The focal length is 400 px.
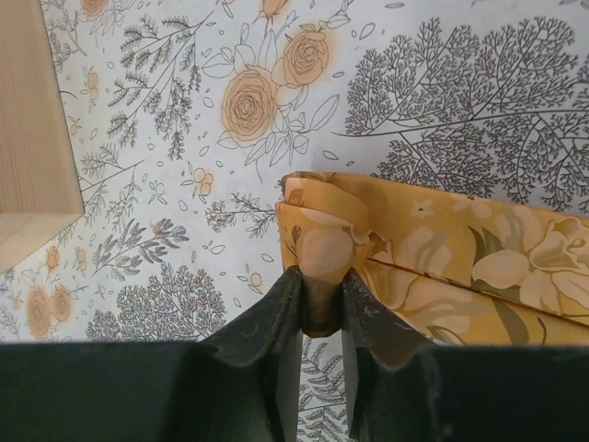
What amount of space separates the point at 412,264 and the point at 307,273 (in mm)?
47

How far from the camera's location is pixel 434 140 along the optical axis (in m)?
0.156

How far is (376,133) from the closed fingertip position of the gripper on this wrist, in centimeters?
6.7

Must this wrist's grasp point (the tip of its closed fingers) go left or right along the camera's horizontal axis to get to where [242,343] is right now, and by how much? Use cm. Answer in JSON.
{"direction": "left", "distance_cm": 2.1}

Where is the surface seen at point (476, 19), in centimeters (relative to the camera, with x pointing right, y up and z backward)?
(7.0, 7.7, -14.6)

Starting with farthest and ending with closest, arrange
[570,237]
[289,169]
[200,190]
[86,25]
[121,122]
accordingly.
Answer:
[86,25]
[121,122]
[200,190]
[289,169]
[570,237]

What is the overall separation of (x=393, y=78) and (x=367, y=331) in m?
0.122

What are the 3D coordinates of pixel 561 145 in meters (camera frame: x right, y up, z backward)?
(0.093, 0.026, -0.130)

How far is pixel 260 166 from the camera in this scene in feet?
0.688

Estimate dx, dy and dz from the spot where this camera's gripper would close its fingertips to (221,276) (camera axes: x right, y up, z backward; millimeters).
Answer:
(-52, -11, -78)

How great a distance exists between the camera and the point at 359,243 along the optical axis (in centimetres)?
13.8

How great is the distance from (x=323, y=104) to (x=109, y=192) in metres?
0.182

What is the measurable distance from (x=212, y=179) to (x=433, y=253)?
13.4cm

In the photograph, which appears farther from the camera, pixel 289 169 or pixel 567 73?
pixel 289 169

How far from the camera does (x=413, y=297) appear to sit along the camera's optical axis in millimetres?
155

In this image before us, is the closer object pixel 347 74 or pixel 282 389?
pixel 282 389

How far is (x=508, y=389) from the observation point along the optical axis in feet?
0.098

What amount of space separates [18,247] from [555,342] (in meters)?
0.376

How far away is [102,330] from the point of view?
299mm

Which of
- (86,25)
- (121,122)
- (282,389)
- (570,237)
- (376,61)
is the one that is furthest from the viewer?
(86,25)

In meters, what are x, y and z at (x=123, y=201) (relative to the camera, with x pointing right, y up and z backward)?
(-0.116, 0.013, -0.281)

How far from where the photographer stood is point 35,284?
0.360 metres

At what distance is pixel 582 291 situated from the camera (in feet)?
0.396

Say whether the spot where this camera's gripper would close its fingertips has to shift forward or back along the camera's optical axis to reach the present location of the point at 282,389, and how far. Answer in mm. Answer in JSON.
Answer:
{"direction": "back", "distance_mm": 73}

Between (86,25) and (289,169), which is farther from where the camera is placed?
(86,25)

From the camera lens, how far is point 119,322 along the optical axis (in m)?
0.287

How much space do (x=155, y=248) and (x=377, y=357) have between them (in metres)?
0.224
